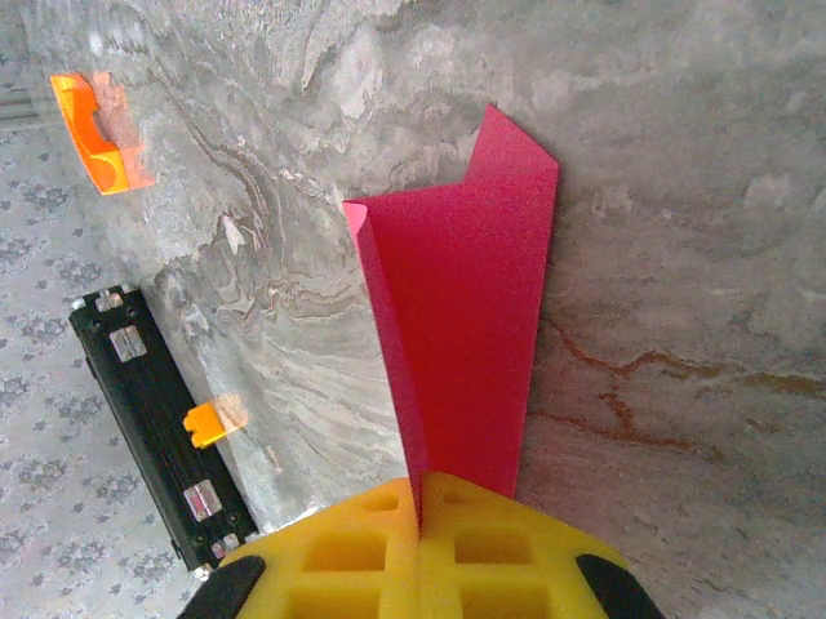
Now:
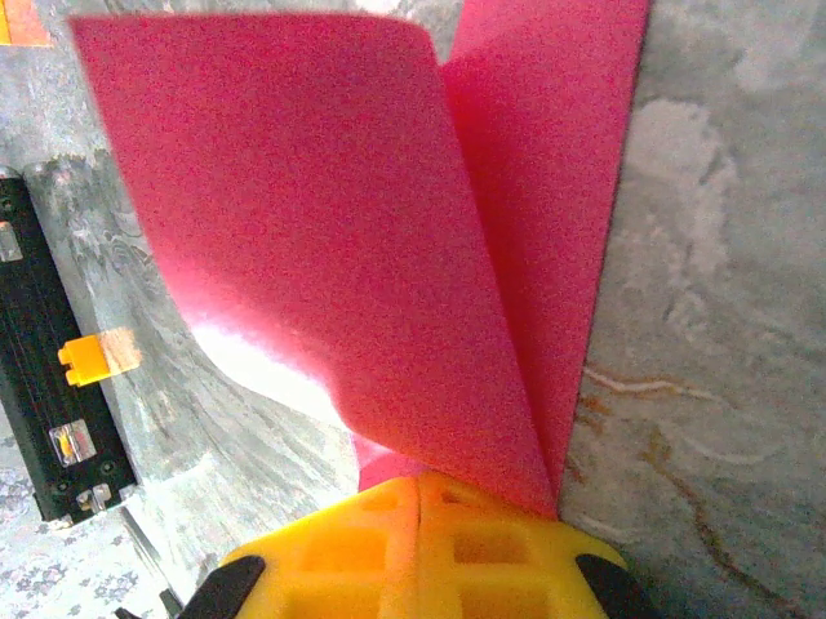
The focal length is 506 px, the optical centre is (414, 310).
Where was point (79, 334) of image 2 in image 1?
[195, 405]
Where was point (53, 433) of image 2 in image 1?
[187, 493]
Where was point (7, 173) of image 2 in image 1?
[128, 288]
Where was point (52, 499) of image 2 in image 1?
[193, 550]
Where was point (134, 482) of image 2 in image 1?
[256, 530]
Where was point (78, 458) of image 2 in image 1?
[208, 513]
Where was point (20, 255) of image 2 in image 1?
[144, 350]
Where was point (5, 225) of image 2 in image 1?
[132, 328]
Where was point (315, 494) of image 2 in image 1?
[388, 449]
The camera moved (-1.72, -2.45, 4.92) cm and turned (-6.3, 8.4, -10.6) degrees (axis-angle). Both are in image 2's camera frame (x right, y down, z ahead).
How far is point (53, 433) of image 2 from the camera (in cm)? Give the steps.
In image 1: (187, 493)
Lens distortion: small
Corrected for the turn = (187, 493) rotated by (6.3, -8.4, 10.6) degrees = (72, 391)
Shift in y = 391 − 433 = -42 px
Pixels from centre = 391 − 310 = 81 px
Depth = (focal length × move down − pixels from centre × move ahead) ÷ shift = (506 × (-2.45) − 81 × 4.92) ÷ (-42) = (-1239.7 − 398.52) ÷ (-42) = -1638.22 ÷ (-42) = 39.0 cm
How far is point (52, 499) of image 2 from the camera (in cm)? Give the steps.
In image 1: (193, 550)
Lens distortion: small
Corrected for the turn = (193, 550) rotated by (6.3, -8.4, 10.6) degrees = (72, 449)
Shift in y = 449 − 499 = -50 px
Pixels from centre = 449 − 310 = 139 px
Depth = (focal length × move down − pixels from centre × move ahead) ÷ shift = (506 × (-2.45) − 139 × 4.92) ÷ (-50) = (-1239.7 − 683.88) ÷ (-50) = -1923.58 ÷ (-50) = 38.5 cm
